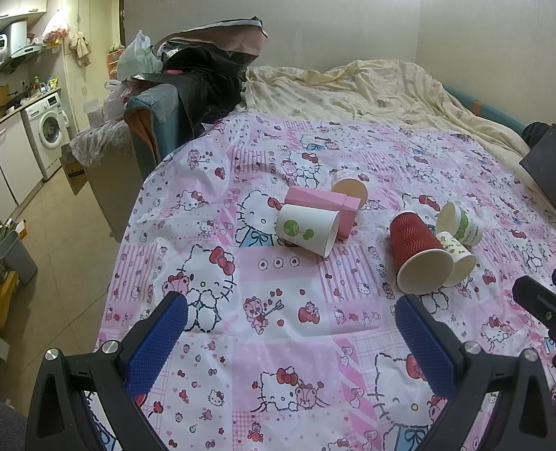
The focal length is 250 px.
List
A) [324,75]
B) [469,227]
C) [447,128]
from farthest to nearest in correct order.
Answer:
[324,75] → [447,128] → [469,227]

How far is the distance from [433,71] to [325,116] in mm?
1075

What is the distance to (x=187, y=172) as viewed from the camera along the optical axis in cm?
45.5

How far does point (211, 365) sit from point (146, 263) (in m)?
0.190

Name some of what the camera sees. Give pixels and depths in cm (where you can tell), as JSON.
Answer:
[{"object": "red ribbed cup", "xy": [419, 254], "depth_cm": 27.0}, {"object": "white-and-green cup", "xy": [461, 224], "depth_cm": 33.2}, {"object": "washing machine", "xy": [48, 128]}, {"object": "small tan-mouthed cup", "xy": [349, 186], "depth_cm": 41.3}, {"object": "chair", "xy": [158, 124], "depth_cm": 43.1}, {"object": "small yellow-patterned cup", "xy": [457, 260], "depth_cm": 27.9}]

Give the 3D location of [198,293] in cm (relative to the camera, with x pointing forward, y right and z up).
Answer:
(29.5, -10.3, -8.6)

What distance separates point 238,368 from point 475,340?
12.58 inches

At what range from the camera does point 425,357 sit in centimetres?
6.9

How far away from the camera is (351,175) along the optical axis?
53.0 centimetres

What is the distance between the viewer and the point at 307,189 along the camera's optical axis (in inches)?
15.98

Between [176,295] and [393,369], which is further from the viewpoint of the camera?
[393,369]

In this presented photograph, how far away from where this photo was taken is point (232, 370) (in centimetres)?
22.3

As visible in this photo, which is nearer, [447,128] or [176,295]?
[176,295]

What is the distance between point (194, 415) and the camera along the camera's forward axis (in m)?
0.175

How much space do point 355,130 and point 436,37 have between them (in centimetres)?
126.8

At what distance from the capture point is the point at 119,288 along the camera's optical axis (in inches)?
11.94

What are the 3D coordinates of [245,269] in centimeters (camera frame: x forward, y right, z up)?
(34.1, -4.5, -6.2)

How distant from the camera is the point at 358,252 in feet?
1.219
